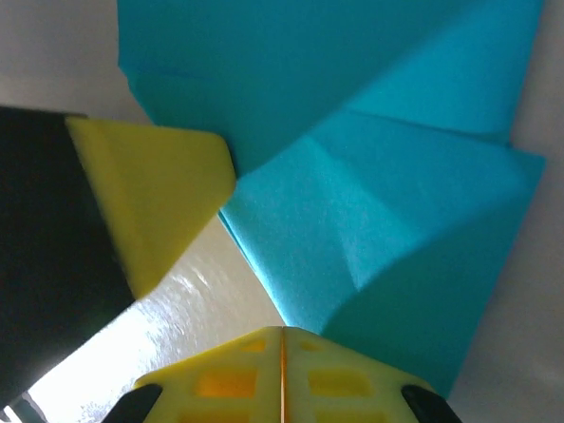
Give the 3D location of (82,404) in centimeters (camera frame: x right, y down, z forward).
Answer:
(-11.8, 11.3, 21.6)

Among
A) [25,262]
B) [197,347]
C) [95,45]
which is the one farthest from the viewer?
[197,347]

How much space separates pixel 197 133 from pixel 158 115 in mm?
29

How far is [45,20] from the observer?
0.399ft

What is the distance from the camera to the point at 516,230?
0.067 m

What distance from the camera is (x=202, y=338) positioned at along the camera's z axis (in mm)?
130

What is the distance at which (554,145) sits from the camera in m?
0.061

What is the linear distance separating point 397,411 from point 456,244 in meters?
0.033

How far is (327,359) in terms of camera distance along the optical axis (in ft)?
0.240

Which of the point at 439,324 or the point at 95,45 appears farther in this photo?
the point at 95,45

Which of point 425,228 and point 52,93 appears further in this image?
point 52,93

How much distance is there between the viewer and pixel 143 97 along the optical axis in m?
0.108

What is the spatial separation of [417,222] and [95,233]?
62 mm

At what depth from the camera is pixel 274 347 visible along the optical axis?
7.8cm

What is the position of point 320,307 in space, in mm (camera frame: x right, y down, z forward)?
(10, 24, 95)

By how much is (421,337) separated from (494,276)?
0.022 metres

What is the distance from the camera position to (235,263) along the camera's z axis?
4.31 inches

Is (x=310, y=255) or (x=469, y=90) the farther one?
(x=310, y=255)

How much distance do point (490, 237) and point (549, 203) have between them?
1.1 centimetres

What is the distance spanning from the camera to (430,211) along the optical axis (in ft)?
0.240

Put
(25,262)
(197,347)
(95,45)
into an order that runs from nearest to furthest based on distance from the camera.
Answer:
(25,262)
(95,45)
(197,347)

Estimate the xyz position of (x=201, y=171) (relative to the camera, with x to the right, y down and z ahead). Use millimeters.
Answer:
(-18, -9, 84)
